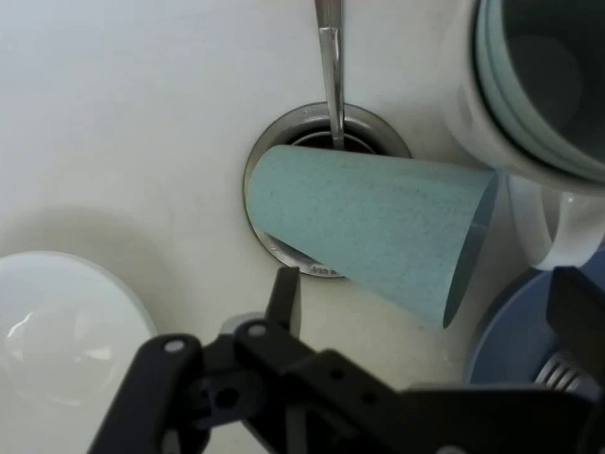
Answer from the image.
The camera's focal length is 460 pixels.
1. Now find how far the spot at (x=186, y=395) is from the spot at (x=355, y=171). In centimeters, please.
About 16.2 centimeters.
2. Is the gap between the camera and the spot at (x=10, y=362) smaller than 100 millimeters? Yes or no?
no
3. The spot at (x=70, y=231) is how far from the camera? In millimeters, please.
Close to 316 millimeters.
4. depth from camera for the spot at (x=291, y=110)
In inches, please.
Roughly 11.5 inches.
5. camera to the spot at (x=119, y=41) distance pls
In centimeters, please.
Roughly 29.4 centimeters from the viewpoint.
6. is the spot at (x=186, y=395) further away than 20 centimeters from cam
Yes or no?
no
